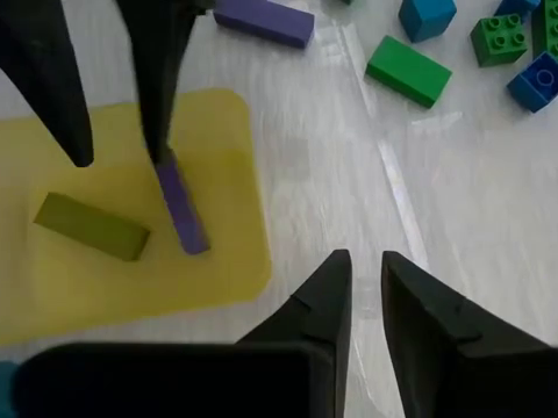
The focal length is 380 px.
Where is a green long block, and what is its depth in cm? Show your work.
Location: (108, 232)
Endpoints: (40, 207), (143, 247)
Size in pixels = sqrt((143 - 40)^2 + (247 - 207)^2) = 110 px
Physical size ≈ 7.2 cm
Depth = focal length * physical size / size in pixels = 380 * 7.2 / 110 = 24.9 cm
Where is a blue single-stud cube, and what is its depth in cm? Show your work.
Location: (544, 79)
Endpoints: (526, 69), (554, 97)
Size in pixels = sqrt((554 - 526)^2 + (97 - 69)^2) = 40 px
Physical size ≈ 3.1 cm
Depth = focal length * physical size / size in pixels = 380 * 3.1 / 40 = 29.4 cm
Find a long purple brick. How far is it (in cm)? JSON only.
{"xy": [260, 17], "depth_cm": 29.4}
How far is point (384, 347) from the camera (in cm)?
27.5
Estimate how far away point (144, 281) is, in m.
0.273
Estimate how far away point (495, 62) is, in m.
0.303
